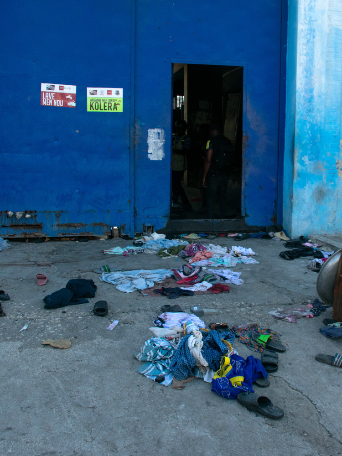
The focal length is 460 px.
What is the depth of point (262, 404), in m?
2.904
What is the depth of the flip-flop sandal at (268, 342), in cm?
373.8
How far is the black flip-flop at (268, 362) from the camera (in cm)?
341.2
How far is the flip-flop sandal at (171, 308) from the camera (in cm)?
444.5
